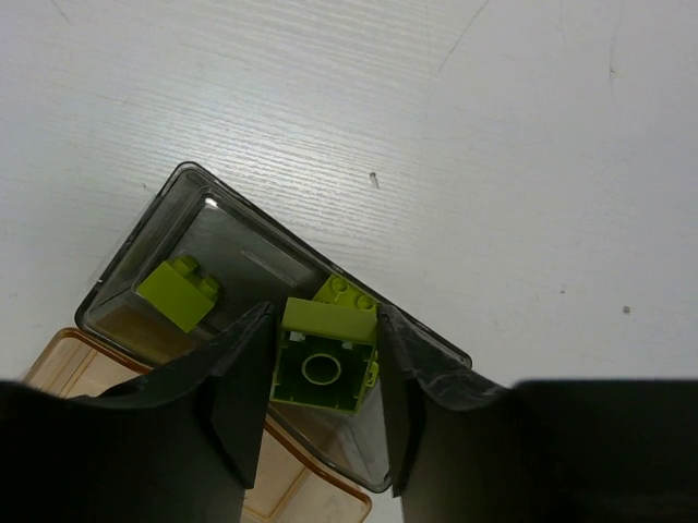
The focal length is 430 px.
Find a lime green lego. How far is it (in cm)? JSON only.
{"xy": [185, 296], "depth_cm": 20.4}
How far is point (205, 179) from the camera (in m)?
0.17
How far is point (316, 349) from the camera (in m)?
0.15
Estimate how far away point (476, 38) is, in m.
0.25
